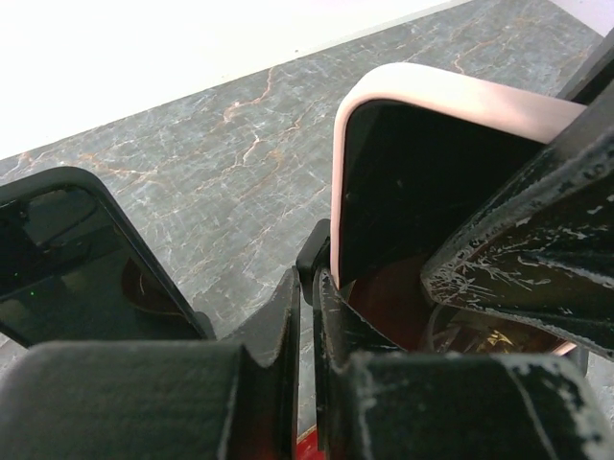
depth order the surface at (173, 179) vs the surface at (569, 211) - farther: the surface at (173, 179)
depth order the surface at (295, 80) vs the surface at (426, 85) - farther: the surface at (295, 80)
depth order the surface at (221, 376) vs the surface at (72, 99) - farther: the surface at (72, 99)
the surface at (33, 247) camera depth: 157 millimetres
